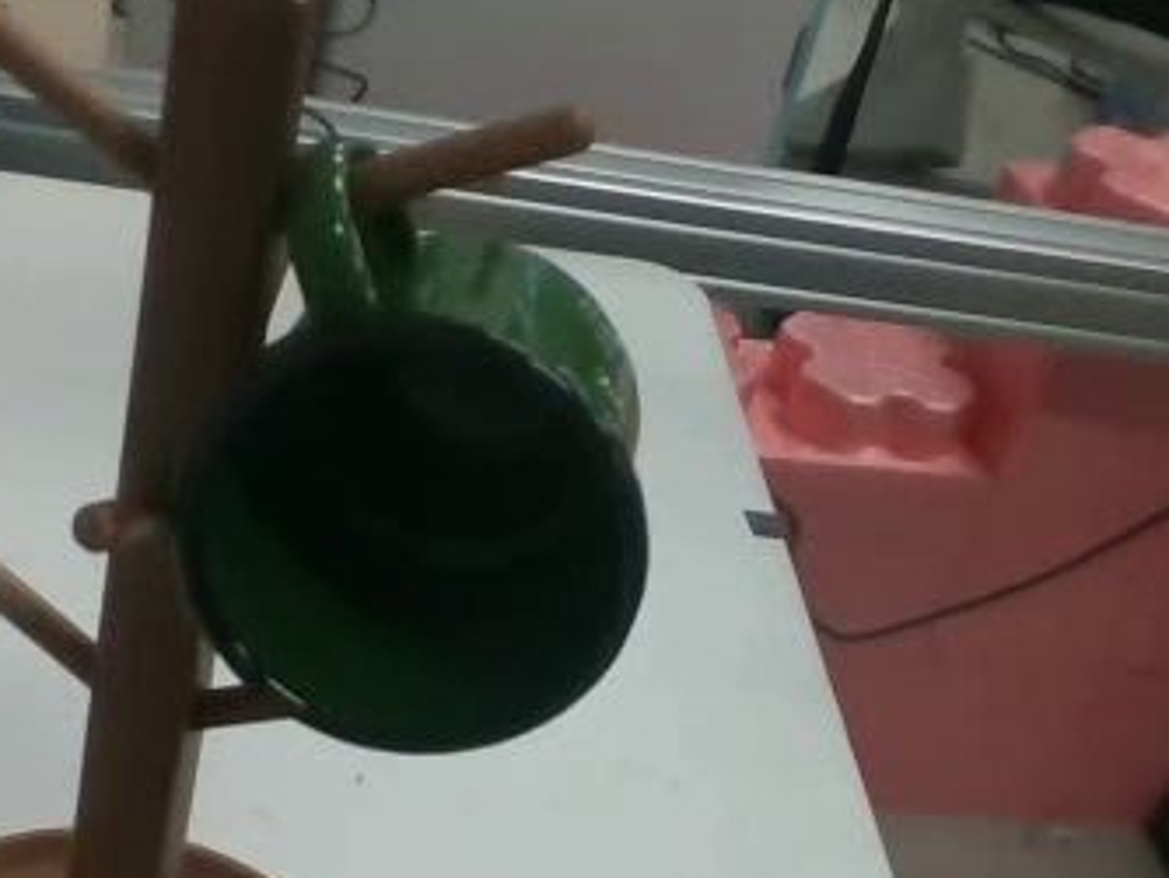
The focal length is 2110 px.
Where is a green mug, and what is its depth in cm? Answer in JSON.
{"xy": [411, 508], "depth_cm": 48.3}
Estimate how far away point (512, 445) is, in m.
0.48
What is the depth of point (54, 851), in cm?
60.3
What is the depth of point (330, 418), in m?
0.47
